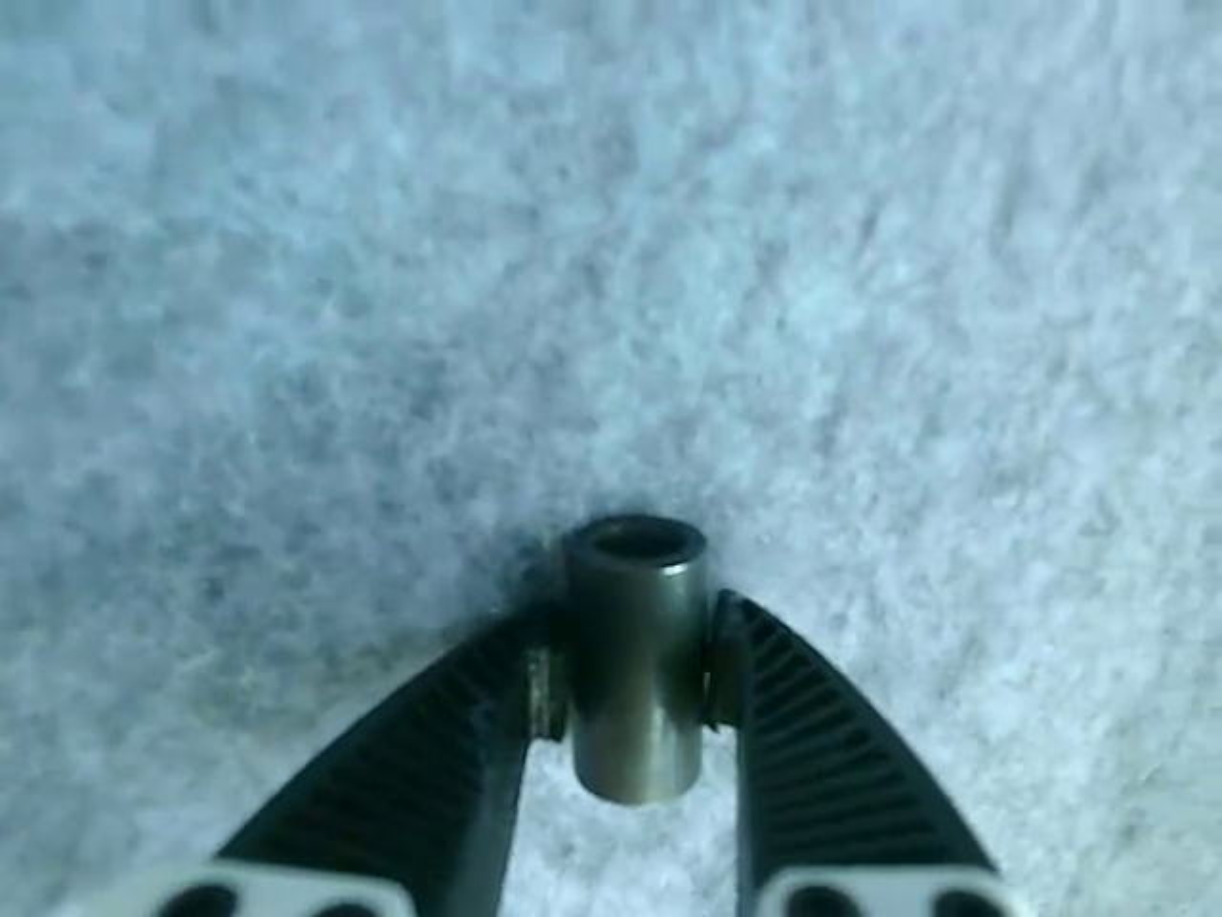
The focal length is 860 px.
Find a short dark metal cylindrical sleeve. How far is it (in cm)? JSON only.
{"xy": [634, 568], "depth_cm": 10.1}
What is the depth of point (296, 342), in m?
0.094
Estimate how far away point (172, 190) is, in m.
0.086
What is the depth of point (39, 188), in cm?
8.2
